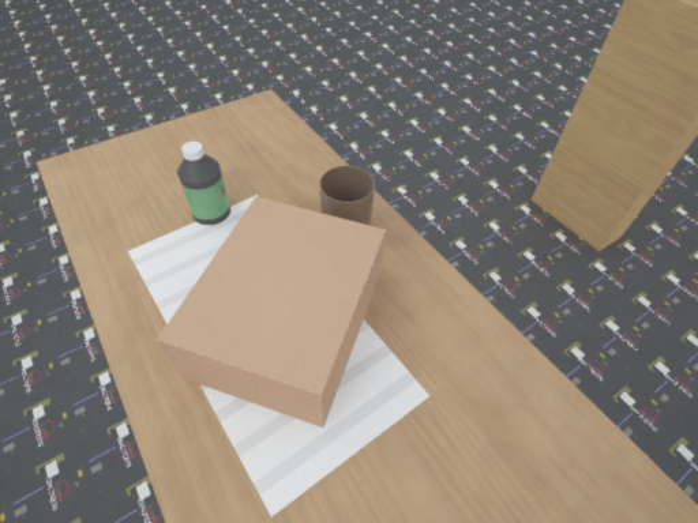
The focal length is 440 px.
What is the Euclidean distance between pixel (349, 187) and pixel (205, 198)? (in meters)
0.242m
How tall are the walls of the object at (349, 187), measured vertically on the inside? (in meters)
0.086m
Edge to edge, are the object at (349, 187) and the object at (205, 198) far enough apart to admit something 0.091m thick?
Yes
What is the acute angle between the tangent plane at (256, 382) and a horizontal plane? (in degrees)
90 degrees
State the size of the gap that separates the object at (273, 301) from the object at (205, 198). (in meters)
0.089m
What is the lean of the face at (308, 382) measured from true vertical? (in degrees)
89 degrees
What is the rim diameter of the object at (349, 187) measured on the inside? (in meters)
0.085m
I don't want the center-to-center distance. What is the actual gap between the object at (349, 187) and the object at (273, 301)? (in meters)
0.045m
